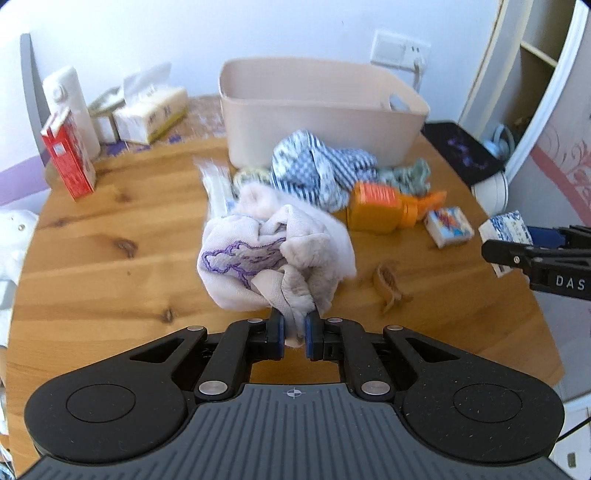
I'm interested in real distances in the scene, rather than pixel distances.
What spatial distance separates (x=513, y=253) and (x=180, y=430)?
21.8cm

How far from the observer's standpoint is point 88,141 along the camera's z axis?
35.3cm

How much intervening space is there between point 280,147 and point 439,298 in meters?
0.251

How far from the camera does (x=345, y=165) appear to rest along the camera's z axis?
310mm

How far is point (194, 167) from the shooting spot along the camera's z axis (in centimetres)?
38.1

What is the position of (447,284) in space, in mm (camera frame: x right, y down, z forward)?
(184, 52, 295)

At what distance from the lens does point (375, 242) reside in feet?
1.061

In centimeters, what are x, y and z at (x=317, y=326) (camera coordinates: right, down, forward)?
(0.9, 3.4, 10.8)

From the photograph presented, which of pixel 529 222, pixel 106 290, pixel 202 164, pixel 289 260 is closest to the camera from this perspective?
pixel 289 260

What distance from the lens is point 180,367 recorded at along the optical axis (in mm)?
69

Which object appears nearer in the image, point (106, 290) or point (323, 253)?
point (323, 253)

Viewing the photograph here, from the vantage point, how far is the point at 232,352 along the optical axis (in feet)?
0.255

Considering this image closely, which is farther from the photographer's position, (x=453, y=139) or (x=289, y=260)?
(x=453, y=139)

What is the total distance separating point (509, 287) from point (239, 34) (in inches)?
25.83

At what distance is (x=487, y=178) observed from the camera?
56.2 cm

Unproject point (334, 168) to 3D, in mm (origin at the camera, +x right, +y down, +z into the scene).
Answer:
(46, -84, 309)

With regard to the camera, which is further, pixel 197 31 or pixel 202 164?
pixel 197 31

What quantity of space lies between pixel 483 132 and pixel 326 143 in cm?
80.0

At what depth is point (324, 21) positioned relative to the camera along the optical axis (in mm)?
452

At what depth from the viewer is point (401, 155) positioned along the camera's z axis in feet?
1.230

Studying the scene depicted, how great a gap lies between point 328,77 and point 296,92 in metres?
0.066

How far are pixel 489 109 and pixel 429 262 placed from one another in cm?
77.8

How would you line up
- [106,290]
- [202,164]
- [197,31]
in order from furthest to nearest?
[197,31] → [202,164] → [106,290]
